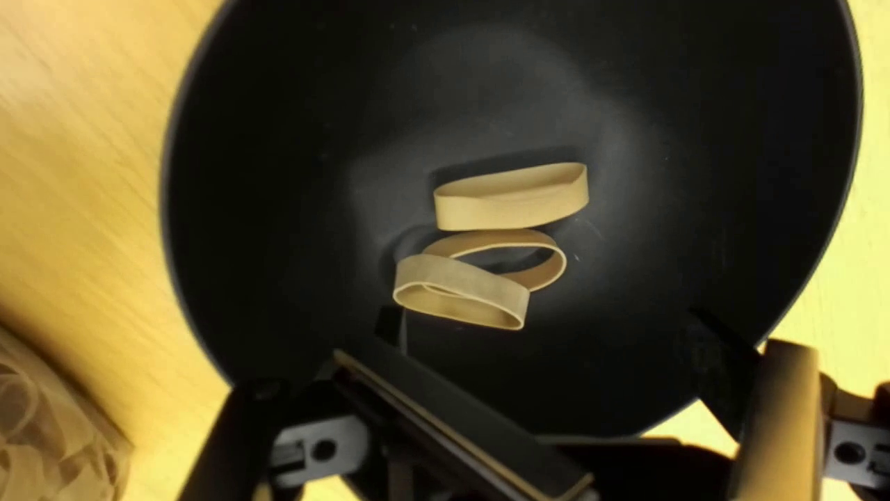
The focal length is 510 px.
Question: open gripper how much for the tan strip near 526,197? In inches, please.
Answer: 0.8 in.

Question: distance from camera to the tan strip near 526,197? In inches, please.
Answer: 7.0 in.

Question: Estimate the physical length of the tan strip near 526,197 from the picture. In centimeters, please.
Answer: 5.4 cm.

